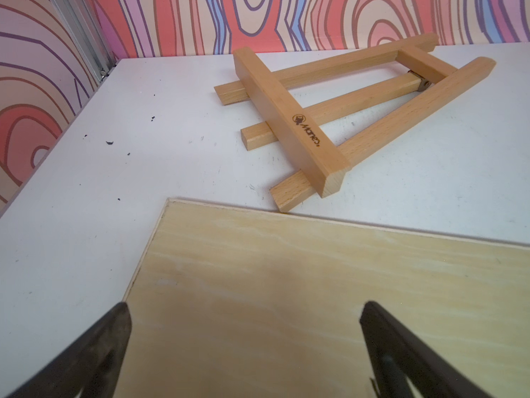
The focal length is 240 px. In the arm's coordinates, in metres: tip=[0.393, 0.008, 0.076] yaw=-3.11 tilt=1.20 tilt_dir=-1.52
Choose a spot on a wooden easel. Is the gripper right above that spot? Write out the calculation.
Wooden easel: pixel (294, 120)
Going straight down, the gripper lands at: (250, 345)
Gap right in the image: about 0.040 m
Gap up in the image: about 0.138 m
Image right, in the arm's axes = (cos(yaw), sin(yaw)) = (cos(-3.11), sin(-3.11)) = (-1.000, -0.032)
Image up, in the arm's axes = (-sin(yaw), cos(yaw)) = (0.032, -1.000)
Move = gap right * image right + gap up * image up = 0.040 * (-1.000, -0.032) + 0.138 * (0.032, -1.000) = (-0.036, -0.139) m
Goal = tip + move = (0.393, 0.008) + (-0.036, -0.139) = (0.357, -0.131) m
Distance to move = sqrt((-0.036)^2 + (-0.139)^2) = 0.144 m
Lined up (within 0.02 m)? 0.144 >= 0.02, so no
